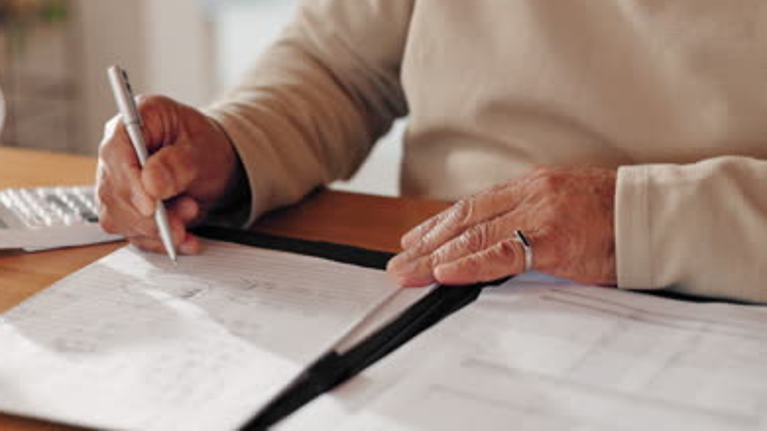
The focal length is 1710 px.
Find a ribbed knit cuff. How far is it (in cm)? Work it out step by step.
Position in the image: (634, 229)
Edges: (630, 166), (636, 288)
Apparent span = sqrt((636 - 630)^2 + (288 - 166)^2) = 122 px
True span ≈ 7.5 cm
Depth = focal length * true span / apparent span = 1710 * 7.5 / 122 = 105.1 cm
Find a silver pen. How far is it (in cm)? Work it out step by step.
Position in the image: (138, 142)
Edges: (115, 65), (174, 260)
Apparent span = sqrt((174 - 115)^2 + (260 - 65)^2) = 204 px
True span ≈ 13.6 cm
Depth = focal length * true span / apparent span = 1710 * 13.6 / 204 = 114.0 cm
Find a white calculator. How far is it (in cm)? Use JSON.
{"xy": [18, 219], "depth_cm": 116.4}
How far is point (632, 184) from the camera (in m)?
1.047
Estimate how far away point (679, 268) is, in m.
1.029
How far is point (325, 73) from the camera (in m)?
1.335
